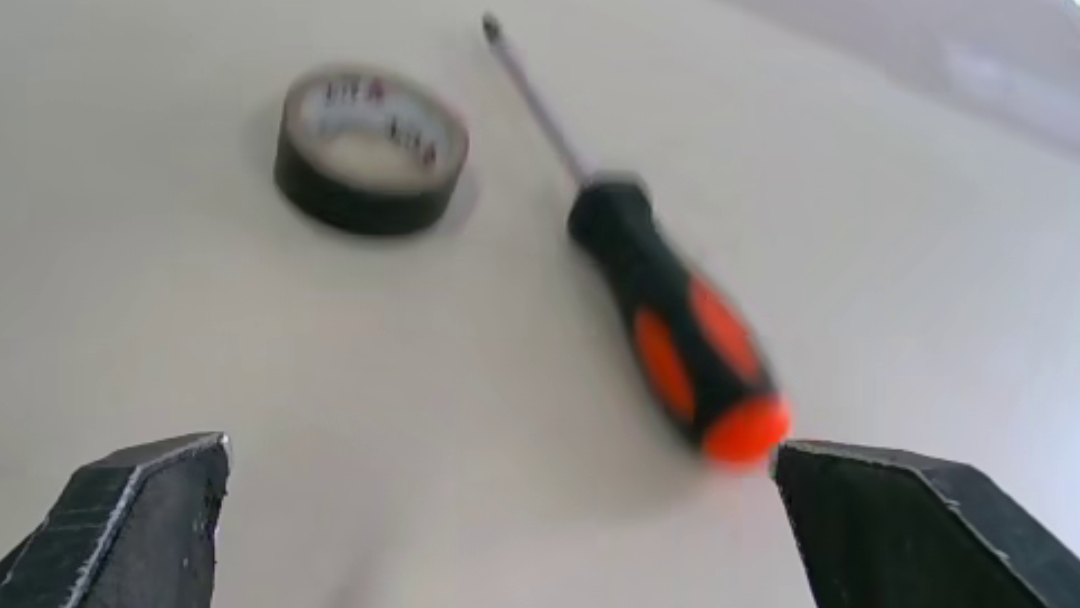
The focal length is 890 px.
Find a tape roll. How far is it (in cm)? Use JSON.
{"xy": [374, 150], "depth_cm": 23.7}
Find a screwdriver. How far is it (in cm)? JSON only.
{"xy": [703, 363], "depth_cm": 21.4}
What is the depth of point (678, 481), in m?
0.213
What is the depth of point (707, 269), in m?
0.267
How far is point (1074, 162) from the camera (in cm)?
42.1
